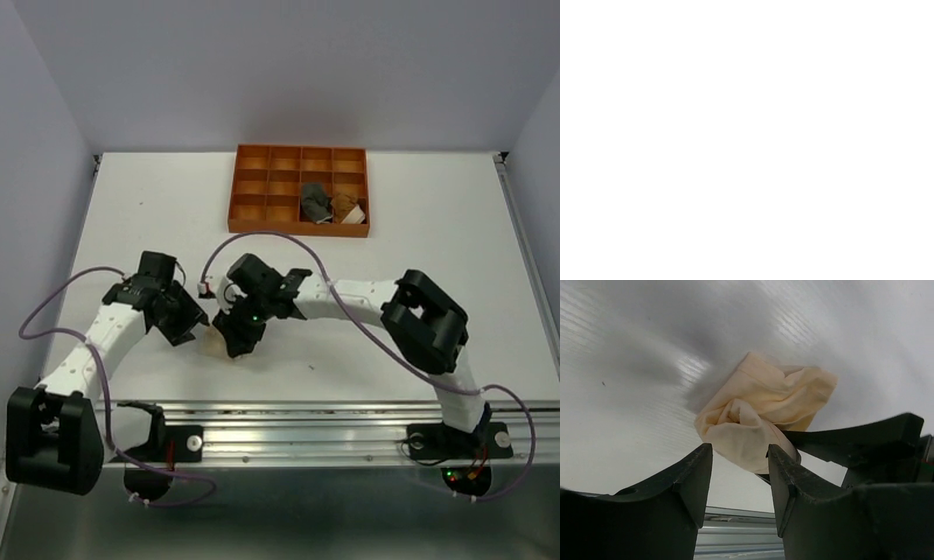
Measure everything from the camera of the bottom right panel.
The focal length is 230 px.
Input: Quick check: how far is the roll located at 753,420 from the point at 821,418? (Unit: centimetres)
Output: That's roughly 12 cm.
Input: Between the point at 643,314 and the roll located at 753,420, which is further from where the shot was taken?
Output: The roll located at 753,420 lies farther out.
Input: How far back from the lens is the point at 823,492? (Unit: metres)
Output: That's 0.07 m.
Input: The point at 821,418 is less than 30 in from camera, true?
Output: Yes
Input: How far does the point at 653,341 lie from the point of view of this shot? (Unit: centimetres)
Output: It's 15 cm away.
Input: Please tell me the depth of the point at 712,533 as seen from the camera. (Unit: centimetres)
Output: 32 cm.
